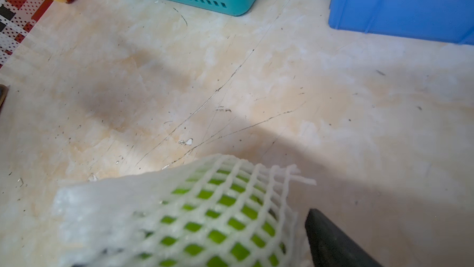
Measured along the approach axis, the fingertips are short of the blue bin at pixel (409,1) by 3 inches.
Taken left-right from the claw, the blue bin at pixel (409,1) is located 5 inches to the right.
